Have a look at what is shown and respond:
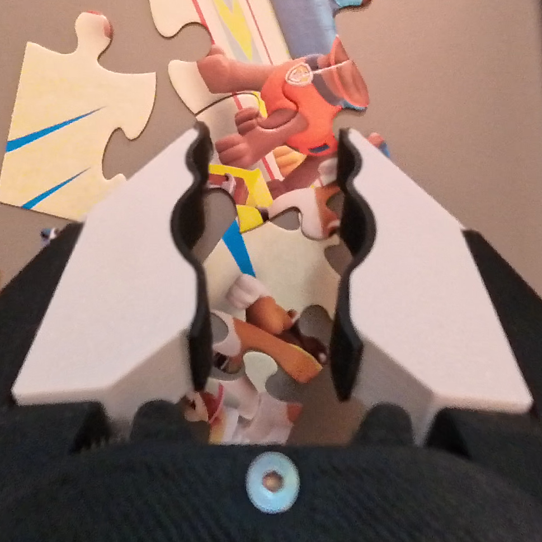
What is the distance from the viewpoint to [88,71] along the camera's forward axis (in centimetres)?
14.3

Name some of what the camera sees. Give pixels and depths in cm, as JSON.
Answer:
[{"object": "orange-vested pup", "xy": [279, 75], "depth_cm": 14.6}]

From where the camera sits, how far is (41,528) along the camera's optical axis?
54 mm

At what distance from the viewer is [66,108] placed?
5.80 inches

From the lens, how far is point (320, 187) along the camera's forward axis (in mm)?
160

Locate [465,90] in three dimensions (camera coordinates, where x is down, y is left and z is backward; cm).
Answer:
(-6.6, -7.0, -14.9)

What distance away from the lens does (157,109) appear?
0.149m

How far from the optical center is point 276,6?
13.8 cm

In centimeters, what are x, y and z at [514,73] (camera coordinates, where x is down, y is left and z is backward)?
(-7.2, -8.7, -14.7)

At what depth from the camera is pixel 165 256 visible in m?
0.086

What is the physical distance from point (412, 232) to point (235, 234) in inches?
3.35

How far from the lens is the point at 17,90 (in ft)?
0.476
